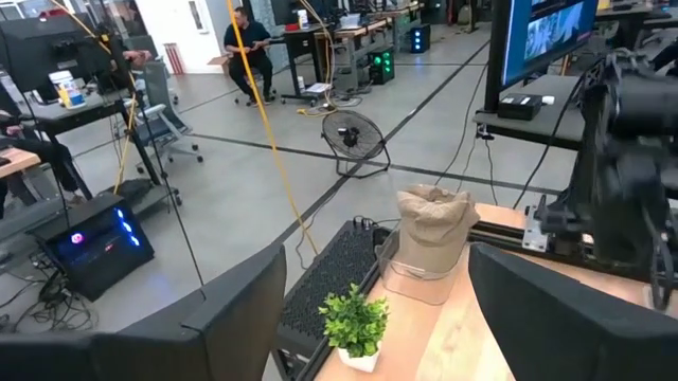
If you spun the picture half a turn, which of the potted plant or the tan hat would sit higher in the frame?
the potted plant

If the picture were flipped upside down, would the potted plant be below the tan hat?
no

